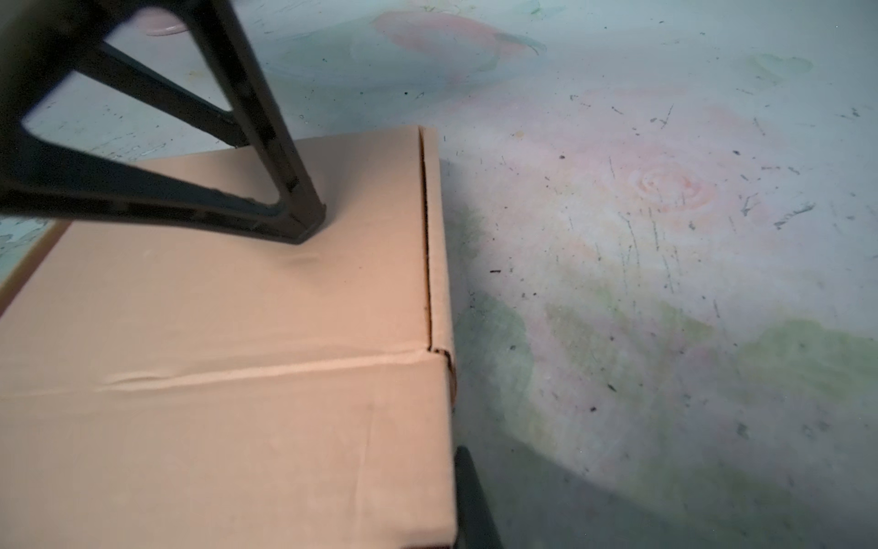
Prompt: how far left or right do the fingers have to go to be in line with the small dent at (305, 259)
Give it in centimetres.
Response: 4.7 centimetres to the left

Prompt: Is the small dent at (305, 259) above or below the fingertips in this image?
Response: Above

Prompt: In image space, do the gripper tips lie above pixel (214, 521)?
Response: Yes

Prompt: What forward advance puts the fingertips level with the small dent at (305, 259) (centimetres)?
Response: Approximately 3.2 centimetres

